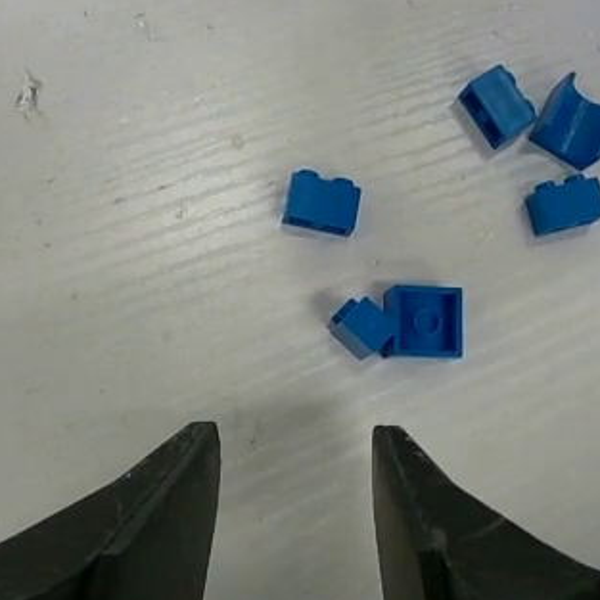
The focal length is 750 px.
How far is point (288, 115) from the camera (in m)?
0.172
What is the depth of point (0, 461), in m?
0.156
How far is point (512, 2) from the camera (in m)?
0.184
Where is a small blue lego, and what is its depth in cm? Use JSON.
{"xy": [493, 100], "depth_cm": 17.2}
